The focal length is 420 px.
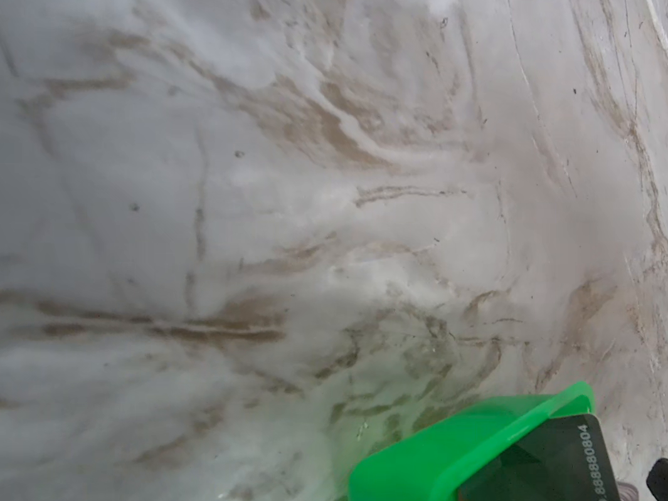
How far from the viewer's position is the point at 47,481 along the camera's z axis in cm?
9.9

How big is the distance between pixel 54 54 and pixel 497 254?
148 millimetres

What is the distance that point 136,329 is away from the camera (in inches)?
4.36

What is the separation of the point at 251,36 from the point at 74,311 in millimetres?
80

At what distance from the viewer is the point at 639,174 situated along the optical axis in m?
0.256

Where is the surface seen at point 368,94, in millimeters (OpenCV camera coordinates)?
(13, -48, 152)

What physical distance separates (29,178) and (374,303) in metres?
0.088

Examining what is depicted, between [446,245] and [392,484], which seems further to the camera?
[446,245]

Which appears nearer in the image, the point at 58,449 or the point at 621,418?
the point at 58,449

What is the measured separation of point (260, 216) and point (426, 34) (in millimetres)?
96

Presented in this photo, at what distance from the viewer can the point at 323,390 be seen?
13.0 cm

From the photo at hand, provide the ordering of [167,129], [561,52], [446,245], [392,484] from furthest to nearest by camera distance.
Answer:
[561,52] > [446,245] > [167,129] > [392,484]

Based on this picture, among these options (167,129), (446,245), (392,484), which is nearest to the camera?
(392,484)

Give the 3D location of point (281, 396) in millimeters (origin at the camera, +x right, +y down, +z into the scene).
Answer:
(-14, 40, 124)

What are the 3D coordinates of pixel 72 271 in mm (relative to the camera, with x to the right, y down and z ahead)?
(-54, 6, 107)

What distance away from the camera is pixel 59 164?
109 millimetres

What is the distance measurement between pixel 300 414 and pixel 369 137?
0.087 meters

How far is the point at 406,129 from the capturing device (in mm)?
158

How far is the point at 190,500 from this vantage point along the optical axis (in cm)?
11.0

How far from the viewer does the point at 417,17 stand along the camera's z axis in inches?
6.58

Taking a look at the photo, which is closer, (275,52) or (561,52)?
(275,52)

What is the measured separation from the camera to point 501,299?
0.175 metres

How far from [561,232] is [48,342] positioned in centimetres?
20.4
